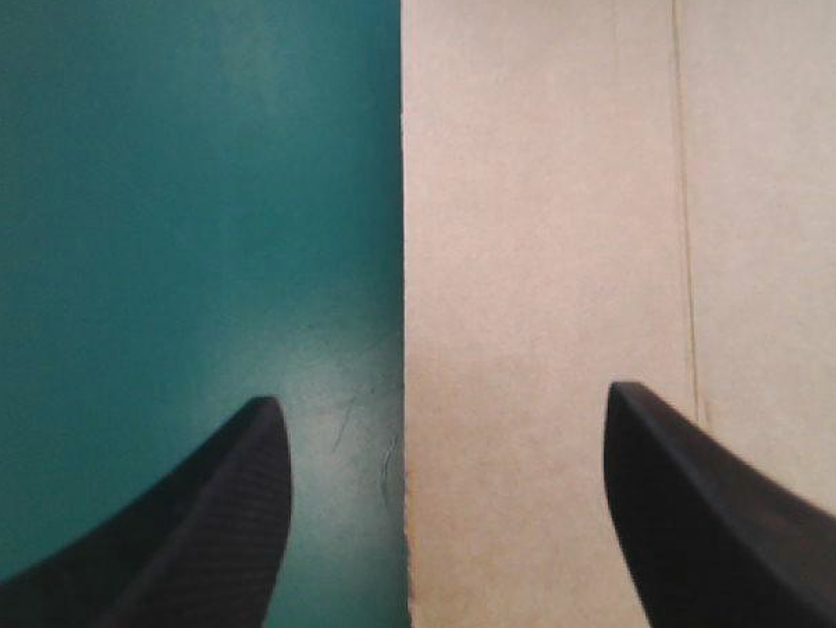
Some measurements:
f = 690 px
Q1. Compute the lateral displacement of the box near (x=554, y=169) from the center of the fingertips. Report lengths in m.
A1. right by 0.045 metres

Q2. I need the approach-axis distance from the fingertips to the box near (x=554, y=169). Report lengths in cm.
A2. 15.7 centimetres

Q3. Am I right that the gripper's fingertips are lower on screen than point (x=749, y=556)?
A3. no

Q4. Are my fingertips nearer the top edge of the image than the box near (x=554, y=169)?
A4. no

